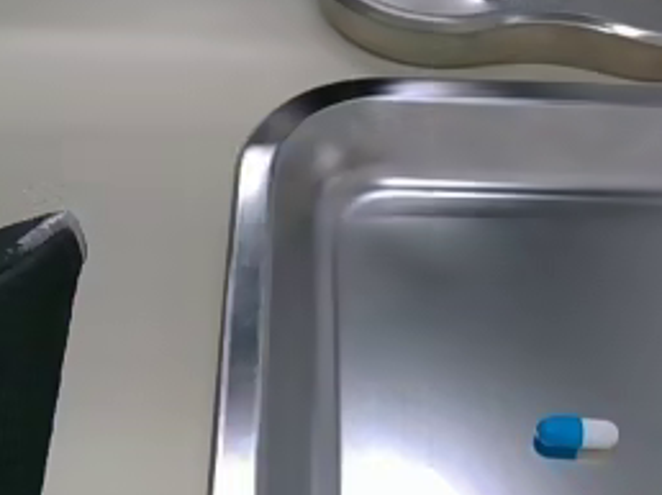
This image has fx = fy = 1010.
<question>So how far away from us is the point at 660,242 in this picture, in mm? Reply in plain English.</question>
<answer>Approximately 301 mm.</answer>
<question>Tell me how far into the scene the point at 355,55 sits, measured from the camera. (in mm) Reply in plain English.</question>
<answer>Estimated at 357 mm.</answer>
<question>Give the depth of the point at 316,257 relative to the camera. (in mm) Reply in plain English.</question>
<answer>Roughly 289 mm.</answer>
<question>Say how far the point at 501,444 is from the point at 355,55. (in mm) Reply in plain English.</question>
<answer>Approximately 161 mm.</answer>
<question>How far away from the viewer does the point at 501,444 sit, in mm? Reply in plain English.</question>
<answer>253 mm, roughly.</answer>
